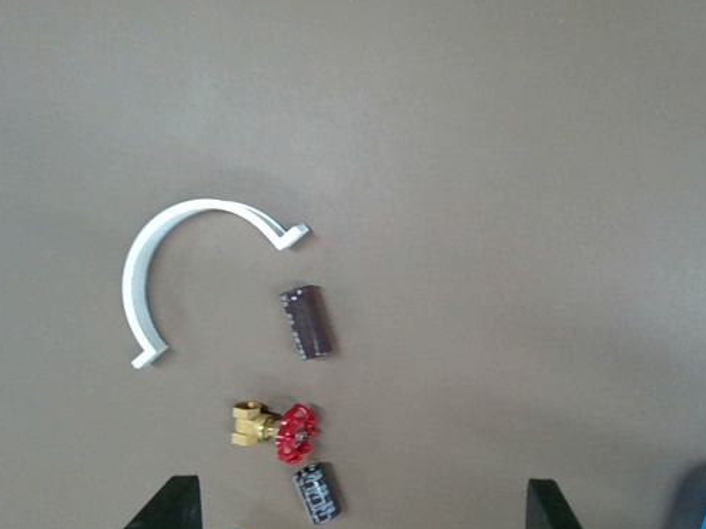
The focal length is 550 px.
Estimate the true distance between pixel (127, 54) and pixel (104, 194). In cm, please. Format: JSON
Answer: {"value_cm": 12.6}
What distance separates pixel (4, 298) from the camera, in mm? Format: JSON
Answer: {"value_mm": 554}
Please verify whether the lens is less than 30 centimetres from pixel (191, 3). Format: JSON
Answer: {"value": false}
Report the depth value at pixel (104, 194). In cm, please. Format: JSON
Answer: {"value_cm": 53.0}
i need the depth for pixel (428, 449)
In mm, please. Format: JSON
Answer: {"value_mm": 489}
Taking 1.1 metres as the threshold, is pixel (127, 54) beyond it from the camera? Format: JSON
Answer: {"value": false}
